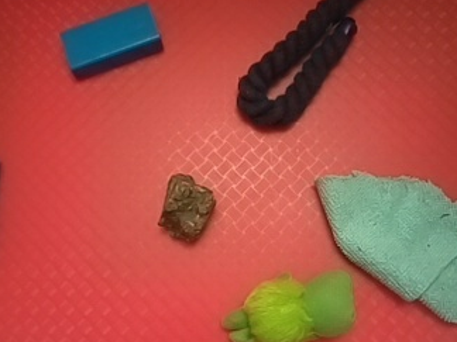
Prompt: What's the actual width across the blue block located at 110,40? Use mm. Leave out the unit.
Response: 33

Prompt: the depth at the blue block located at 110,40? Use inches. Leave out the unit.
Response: 11.7

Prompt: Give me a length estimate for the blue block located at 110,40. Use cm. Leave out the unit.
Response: 6.3

